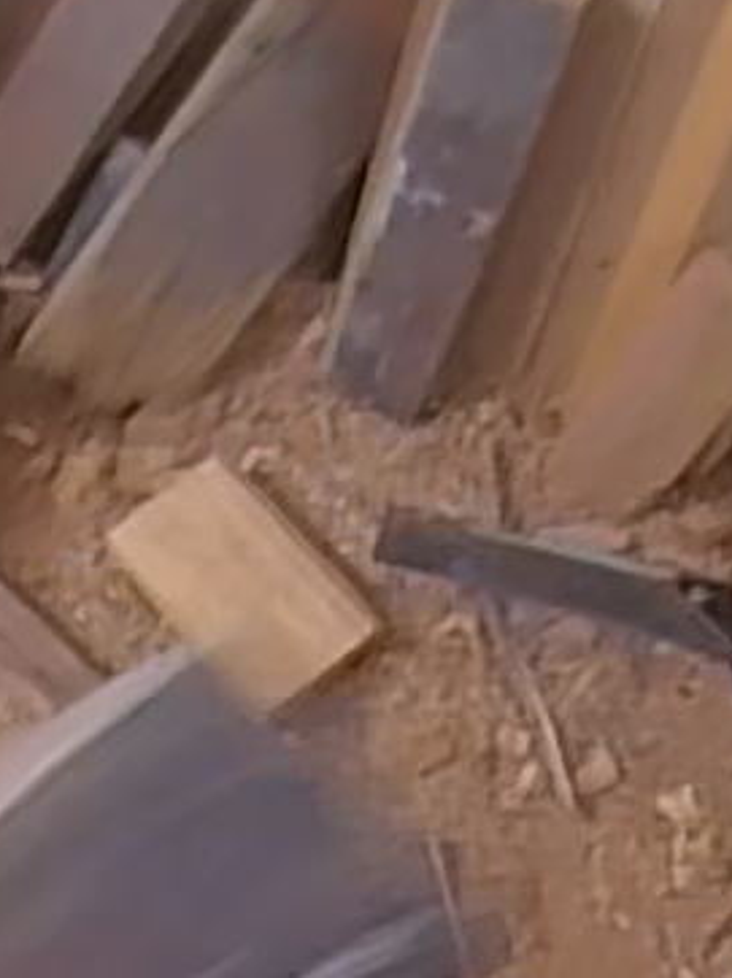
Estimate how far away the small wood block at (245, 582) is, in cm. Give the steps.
Endpoints: (155, 493), (334, 671)
Real size ≈ 16.7 cm
Size in pixels = √((334 - 155)² + (671 - 493)²) = 252 px
Focal length ≈ 2040 px
Distance from the camera = focal length · real size / size in pixels = 2040 · 16.7 / 252 = 135.2 cm
